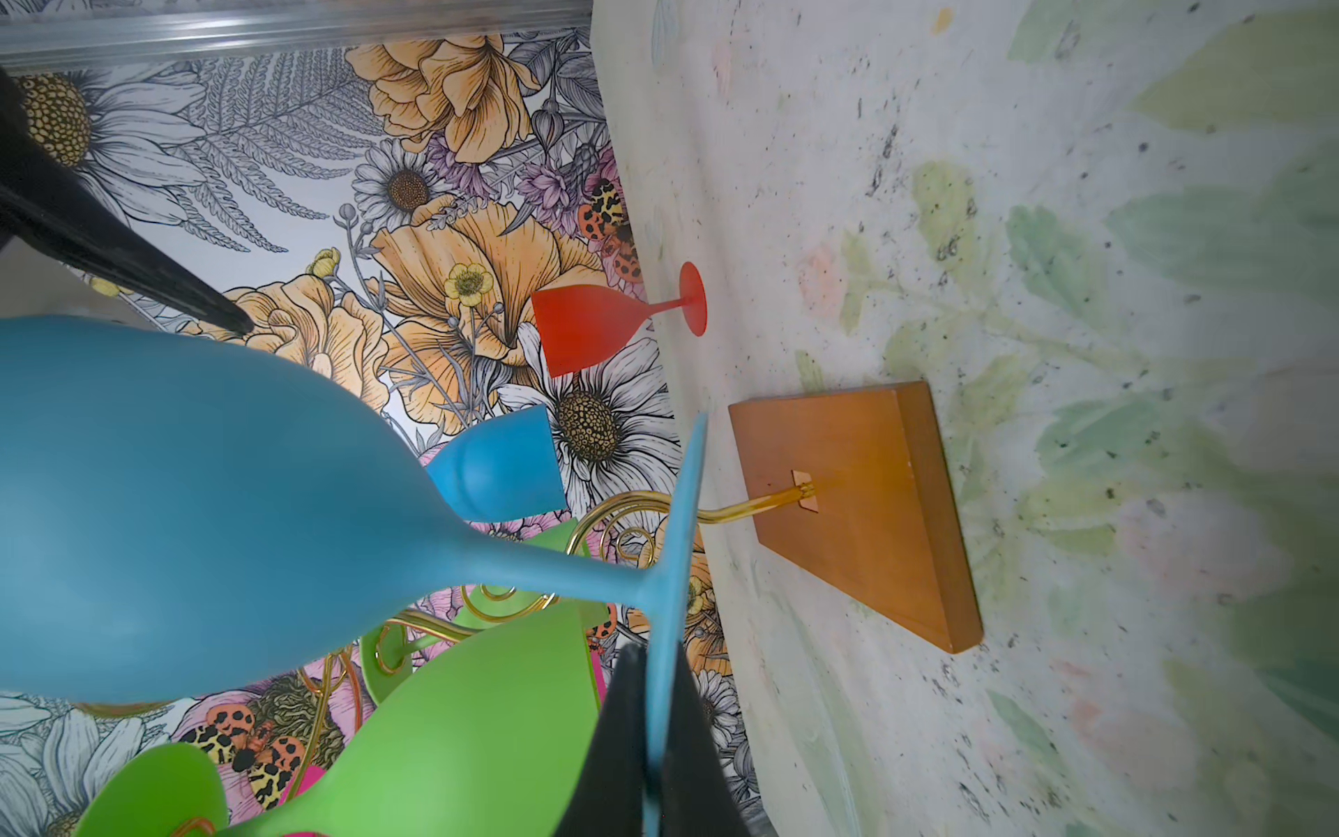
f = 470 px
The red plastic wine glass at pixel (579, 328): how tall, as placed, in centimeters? 15.5 cm
